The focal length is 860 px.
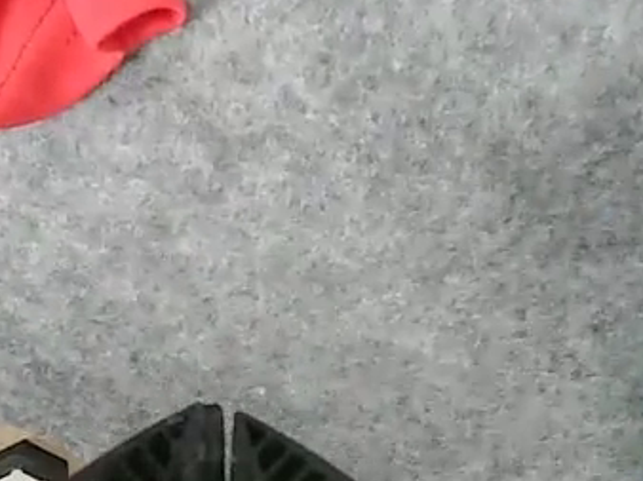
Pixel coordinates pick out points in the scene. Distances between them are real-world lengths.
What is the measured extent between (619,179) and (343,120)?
0.068 m

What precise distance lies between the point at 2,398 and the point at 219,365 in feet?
0.187

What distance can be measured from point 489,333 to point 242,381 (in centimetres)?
6.5

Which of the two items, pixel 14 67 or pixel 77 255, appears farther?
pixel 77 255

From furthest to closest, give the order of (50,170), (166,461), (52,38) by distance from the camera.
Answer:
(50,170) > (52,38) > (166,461)

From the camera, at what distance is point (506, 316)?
0.720 feet

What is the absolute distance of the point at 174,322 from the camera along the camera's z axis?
0.702ft

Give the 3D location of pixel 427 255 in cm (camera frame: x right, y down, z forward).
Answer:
(2.6, 0.4, 21.3)

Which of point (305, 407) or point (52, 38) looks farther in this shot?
point (305, 407)

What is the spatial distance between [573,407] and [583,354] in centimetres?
1.6

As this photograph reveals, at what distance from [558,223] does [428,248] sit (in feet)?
0.104

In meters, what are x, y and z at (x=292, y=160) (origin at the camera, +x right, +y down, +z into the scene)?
(-0.007, -0.019, 0.203)

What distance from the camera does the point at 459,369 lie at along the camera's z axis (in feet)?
0.732

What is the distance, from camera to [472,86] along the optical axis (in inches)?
7.90

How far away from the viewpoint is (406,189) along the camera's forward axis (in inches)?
8.16

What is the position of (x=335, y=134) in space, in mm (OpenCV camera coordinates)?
(3, -25, 202)

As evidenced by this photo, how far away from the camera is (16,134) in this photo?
0.197 metres

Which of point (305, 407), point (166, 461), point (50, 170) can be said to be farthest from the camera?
point (305, 407)

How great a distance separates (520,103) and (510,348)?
6.3 centimetres

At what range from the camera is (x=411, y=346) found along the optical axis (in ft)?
0.723

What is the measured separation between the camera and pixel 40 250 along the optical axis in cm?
20.6

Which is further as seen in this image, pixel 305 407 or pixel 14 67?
pixel 305 407

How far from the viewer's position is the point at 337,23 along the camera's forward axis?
194 millimetres
